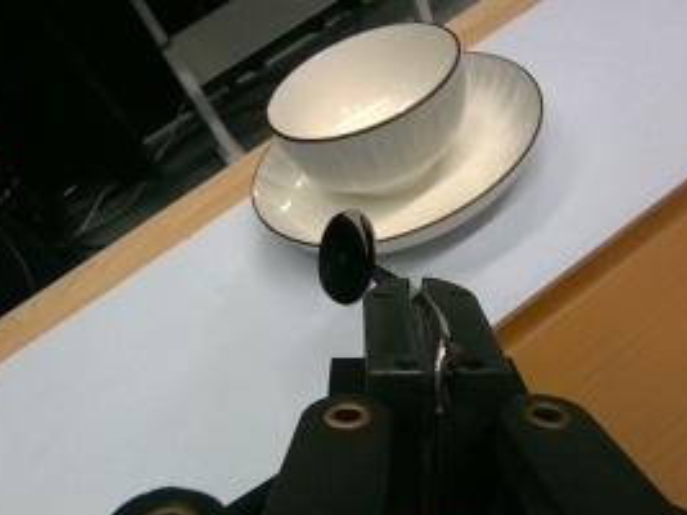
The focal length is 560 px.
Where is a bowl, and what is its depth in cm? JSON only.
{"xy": [369, 104], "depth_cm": 35.4}
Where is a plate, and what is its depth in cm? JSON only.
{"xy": [292, 220], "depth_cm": 33.3}
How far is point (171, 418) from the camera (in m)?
0.297
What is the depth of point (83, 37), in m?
1.632
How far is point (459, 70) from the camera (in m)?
0.284
